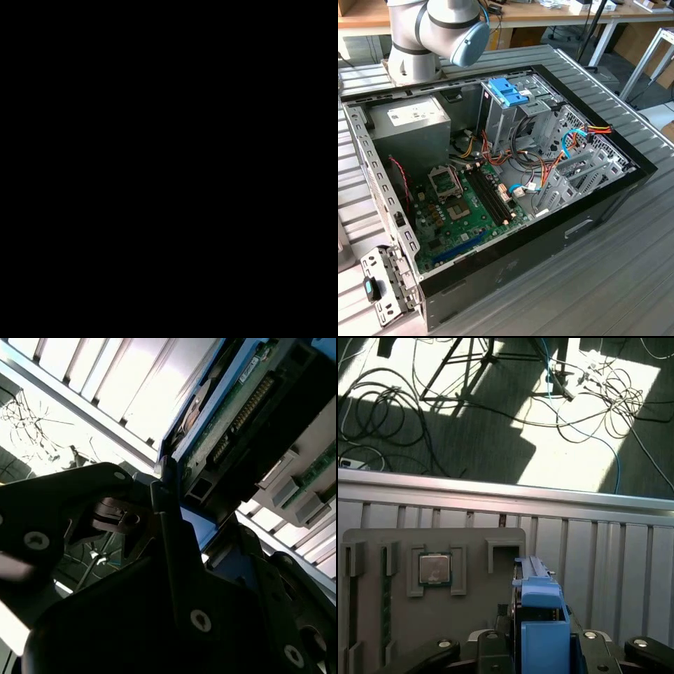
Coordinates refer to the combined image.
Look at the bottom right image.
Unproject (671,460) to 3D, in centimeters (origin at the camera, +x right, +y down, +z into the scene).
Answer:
(80.2, -22.3, 129.8)

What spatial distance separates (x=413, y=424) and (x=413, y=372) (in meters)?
0.225

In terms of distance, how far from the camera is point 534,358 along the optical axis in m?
1.245

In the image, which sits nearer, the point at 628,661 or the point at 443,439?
the point at 628,661

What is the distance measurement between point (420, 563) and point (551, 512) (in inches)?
6.55

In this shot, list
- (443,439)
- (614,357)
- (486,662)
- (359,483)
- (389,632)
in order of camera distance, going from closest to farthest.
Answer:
(486,662) < (389,632) < (359,483) < (443,439) < (614,357)

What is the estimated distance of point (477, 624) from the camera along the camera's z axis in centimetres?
32.3

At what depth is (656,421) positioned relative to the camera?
1.298 meters

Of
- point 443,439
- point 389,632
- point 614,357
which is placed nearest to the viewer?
point 389,632

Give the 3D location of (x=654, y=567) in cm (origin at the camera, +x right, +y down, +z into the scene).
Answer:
(19.9, 8.3, 36.0)

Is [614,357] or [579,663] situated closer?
[579,663]

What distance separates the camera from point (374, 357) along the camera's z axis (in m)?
1.177

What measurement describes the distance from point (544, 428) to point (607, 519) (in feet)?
3.152

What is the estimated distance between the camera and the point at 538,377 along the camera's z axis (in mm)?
1244

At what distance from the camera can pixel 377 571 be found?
31.2 cm

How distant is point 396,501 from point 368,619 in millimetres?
134

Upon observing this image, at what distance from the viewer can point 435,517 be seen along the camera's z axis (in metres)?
0.336

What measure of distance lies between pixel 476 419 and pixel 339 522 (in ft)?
3.193

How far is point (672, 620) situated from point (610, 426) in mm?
1099

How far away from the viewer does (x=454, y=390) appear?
1205mm

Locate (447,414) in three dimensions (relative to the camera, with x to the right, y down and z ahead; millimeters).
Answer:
(-249, -390, 1198)

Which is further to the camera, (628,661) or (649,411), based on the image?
(649,411)

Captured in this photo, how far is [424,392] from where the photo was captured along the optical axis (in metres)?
1.191
